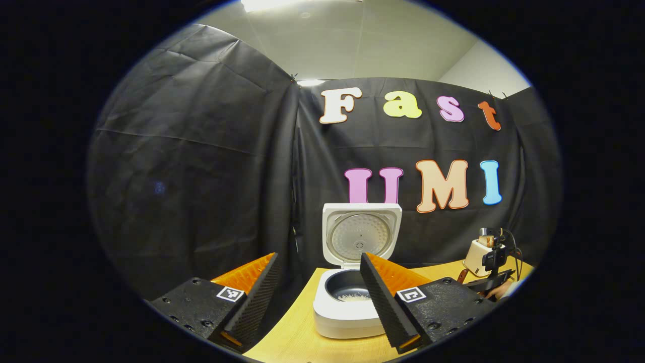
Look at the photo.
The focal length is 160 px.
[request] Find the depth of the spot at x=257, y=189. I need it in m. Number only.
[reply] 0.642
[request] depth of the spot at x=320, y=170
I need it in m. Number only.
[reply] 0.903
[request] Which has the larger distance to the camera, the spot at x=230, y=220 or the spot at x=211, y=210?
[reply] spot at x=230, y=220
